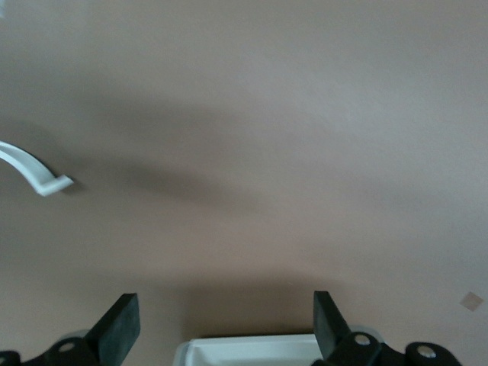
Prompt: How far off is the white curved strip from the hand's fingertips (centimetres)?
Response: ~27.9 cm

